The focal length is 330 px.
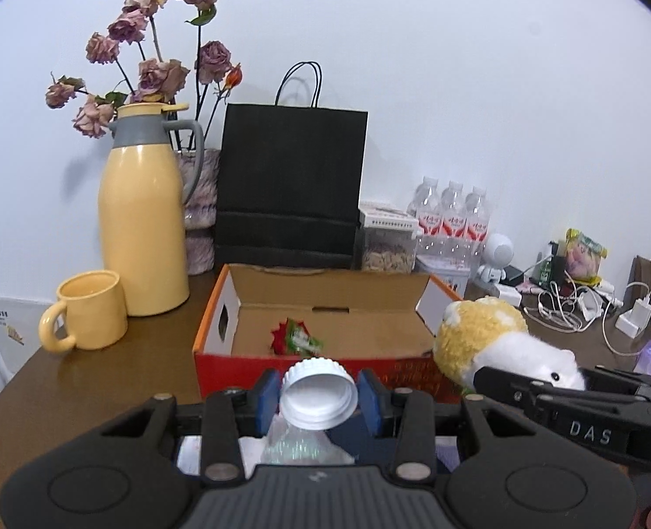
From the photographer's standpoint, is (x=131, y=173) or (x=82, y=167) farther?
(x=82, y=167)

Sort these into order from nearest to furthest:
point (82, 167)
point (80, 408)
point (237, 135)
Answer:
1. point (80, 408)
2. point (237, 135)
3. point (82, 167)

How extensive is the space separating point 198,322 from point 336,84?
20.73 inches

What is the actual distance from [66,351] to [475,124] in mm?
870

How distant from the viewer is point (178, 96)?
1.873 feet

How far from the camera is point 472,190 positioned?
68.7 centimetres

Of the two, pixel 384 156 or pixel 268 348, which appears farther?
pixel 384 156

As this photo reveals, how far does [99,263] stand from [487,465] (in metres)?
0.860

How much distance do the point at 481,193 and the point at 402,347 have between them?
43.4 cm

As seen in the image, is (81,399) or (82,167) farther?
(82,167)

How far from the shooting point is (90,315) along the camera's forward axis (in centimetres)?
32.1

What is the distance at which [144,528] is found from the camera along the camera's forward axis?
34 millimetres

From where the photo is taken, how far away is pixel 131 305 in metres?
0.413

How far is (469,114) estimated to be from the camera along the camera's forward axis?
0.631 metres

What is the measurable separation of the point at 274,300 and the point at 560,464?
46.2 cm

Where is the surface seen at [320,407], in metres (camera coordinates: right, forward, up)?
(-0.002, 0.155, -0.073)

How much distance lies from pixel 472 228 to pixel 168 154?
605mm

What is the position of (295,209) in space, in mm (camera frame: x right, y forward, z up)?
(-53, 569, 98)

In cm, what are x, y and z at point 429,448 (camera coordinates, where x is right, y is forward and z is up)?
(2.5, 6.5, -4.3)

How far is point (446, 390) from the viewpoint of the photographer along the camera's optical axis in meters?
0.306

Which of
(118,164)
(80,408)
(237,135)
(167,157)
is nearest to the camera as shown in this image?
(80,408)

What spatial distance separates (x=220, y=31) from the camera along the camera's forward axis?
1.755 feet

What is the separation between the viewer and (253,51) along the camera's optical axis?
56.1cm
